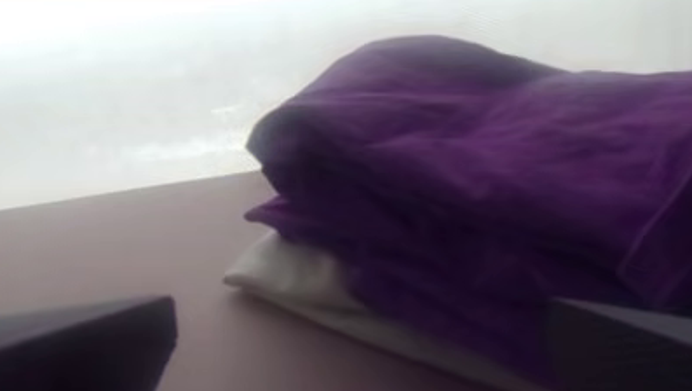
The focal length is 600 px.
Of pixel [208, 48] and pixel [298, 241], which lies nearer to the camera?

pixel [298, 241]

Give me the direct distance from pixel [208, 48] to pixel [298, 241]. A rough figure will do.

40 cm

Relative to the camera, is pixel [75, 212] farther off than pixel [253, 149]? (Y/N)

Y

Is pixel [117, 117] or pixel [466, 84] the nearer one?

pixel [466, 84]

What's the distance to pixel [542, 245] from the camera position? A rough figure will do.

21 cm

